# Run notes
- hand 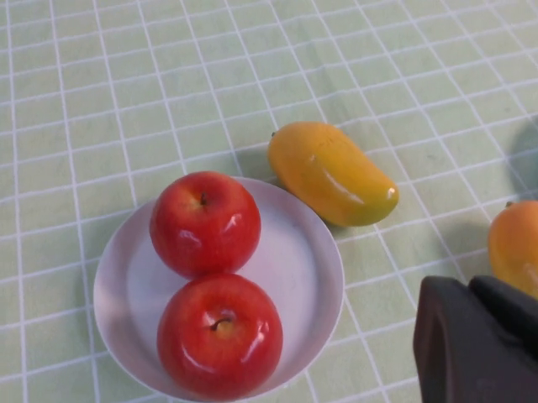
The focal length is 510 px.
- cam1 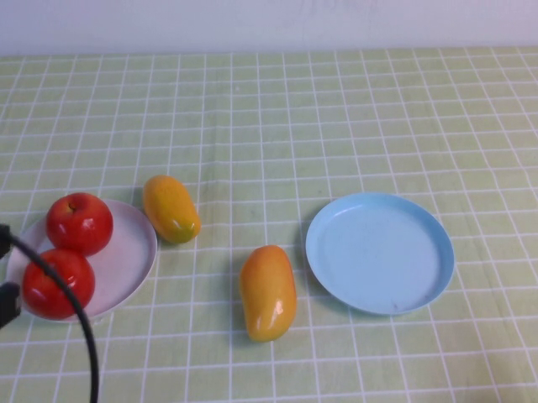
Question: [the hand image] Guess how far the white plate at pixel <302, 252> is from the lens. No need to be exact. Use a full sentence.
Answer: The photo places the white plate at pixel <302, 252> at a depth of 40cm.

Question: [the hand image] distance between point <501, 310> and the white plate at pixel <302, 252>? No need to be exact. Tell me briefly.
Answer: Straight-line distance, point <501, 310> to the white plate at pixel <302, 252>: 31cm.

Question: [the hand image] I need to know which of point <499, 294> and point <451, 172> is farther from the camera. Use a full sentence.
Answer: Of point <499, 294> and point <451, 172>, the one farther from the camera is point <451, 172>.

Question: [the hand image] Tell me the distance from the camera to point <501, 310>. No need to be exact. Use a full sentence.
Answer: Seen from the camera, point <501, 310> lies at a depth of 10cm.

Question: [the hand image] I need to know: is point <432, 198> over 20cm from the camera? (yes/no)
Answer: Yes

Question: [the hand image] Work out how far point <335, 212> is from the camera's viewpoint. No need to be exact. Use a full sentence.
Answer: From where the picture was taken, point <335, 212> is about 40cm away.

